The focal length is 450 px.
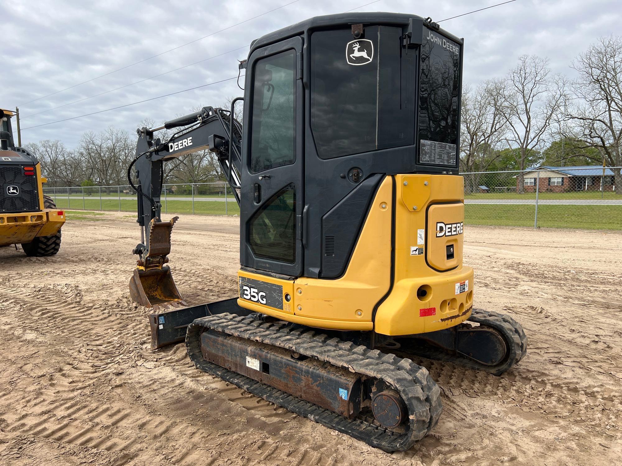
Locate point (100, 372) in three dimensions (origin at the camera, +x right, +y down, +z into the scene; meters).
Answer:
(-2.11, 1.40, 4.52)

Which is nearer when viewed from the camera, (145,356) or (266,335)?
(266,335)

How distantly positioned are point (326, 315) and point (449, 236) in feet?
3.87

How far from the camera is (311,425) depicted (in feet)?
11.5

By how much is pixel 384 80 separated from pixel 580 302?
5290 mm

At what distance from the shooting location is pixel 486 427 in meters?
3.48

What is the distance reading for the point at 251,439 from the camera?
3.33m

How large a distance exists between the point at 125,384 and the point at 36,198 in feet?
24.8

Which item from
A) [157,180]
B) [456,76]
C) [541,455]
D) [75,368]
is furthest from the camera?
[157,180]

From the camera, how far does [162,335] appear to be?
4961mm

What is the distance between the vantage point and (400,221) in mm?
3332

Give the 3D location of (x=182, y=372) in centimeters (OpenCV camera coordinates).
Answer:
(-128, 139, 448)

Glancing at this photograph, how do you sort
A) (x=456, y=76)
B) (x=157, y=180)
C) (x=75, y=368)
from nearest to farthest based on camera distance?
(x=456, y=76)
(x=75, y=368)
(x=157, y=180)

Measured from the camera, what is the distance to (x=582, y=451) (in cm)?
317

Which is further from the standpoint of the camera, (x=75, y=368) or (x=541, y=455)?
(x=75, y=368)

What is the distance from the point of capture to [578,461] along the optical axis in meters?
3.06

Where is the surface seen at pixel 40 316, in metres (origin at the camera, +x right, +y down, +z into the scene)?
(-3.74, 1.16, 6.23)

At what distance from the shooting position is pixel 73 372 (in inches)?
177

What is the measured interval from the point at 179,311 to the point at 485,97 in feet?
155

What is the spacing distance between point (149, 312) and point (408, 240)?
14.3 feet

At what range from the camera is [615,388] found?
4.09 meters

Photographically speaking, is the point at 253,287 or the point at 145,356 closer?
the point at 253,287

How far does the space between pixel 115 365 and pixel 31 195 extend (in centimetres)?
706
